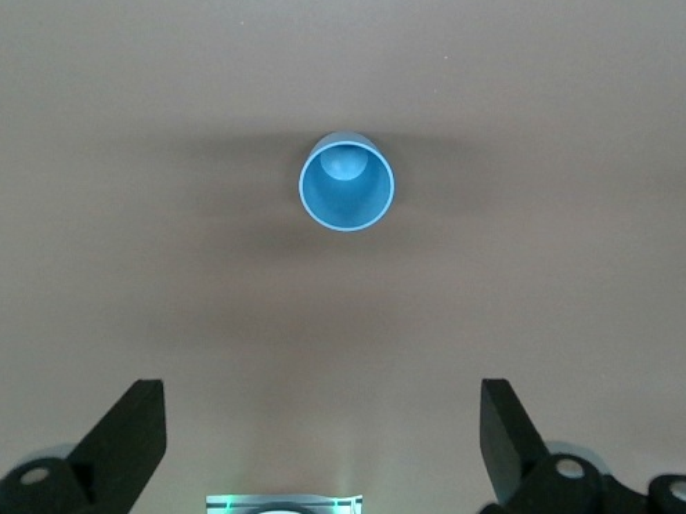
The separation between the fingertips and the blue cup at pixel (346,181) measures 15.4 in.
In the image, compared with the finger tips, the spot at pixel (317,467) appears lower.
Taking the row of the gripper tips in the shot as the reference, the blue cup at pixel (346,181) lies above it.
